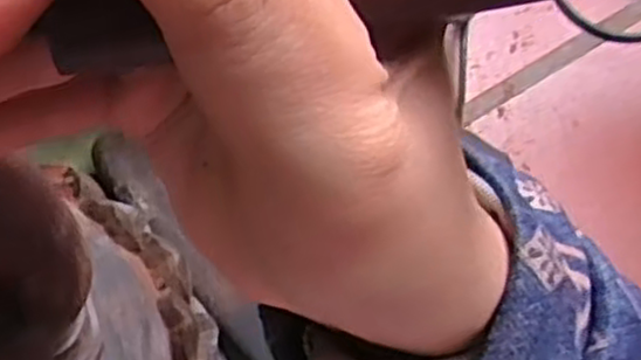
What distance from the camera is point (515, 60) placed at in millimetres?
777

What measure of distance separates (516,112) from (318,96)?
68.5 cm

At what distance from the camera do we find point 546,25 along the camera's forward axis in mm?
784

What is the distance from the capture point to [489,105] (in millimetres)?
768

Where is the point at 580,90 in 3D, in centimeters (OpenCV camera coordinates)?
(22.6, -8.0, 77.3)

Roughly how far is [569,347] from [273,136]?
100 millimetres

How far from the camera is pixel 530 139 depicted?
0.751 metres

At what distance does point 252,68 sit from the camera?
4.00 inches

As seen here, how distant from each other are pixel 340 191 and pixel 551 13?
0.721 meters

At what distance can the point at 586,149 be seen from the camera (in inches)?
30.14

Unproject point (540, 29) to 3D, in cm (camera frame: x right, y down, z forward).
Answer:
(19.5, -13.6, 78.0)

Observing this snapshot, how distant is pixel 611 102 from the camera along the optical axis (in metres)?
0.769

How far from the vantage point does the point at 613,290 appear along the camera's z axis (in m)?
0.214

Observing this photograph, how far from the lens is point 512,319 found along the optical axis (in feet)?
0.560

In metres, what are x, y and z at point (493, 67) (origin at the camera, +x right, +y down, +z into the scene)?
(0.152, -0.103, 0.776)
